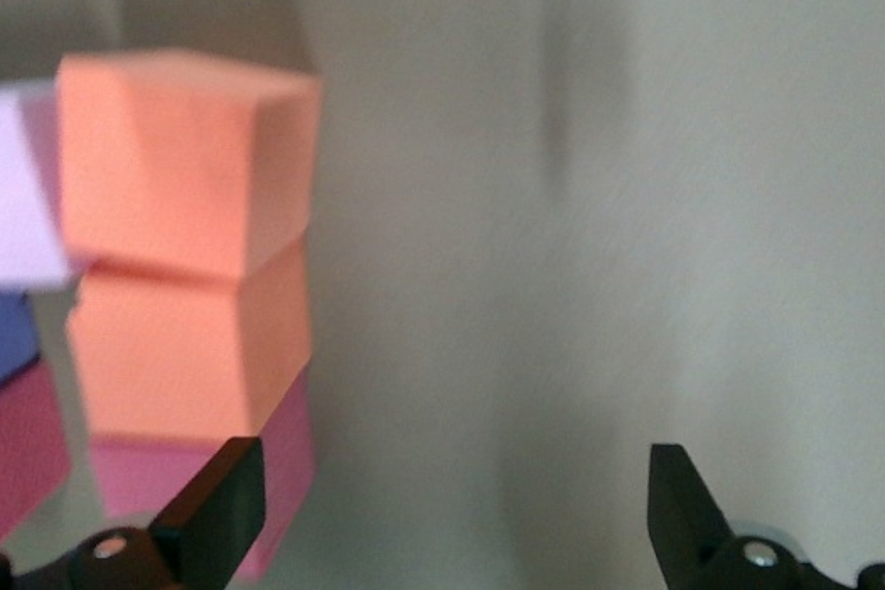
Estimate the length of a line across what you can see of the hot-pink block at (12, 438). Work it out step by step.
Actual size ≈ 6.5 cm
Edges: (12, 378), (12, 530)
Size in pixels = 530 − 378 = 152 px
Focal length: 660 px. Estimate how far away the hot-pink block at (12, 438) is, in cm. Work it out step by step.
Distance = focal length × actual size ÷ size in pixels = 660 × 6.5 ÷ 152 = 28.2 cm
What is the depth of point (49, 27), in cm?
24.6
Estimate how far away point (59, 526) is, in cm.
32.5
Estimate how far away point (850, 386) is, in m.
0.271
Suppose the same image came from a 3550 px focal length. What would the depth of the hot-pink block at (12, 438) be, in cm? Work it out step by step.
Distance = focal length × actual size ÷ size in pixels = 3550 × 6.5 ÷ 152 = 151.8 cm
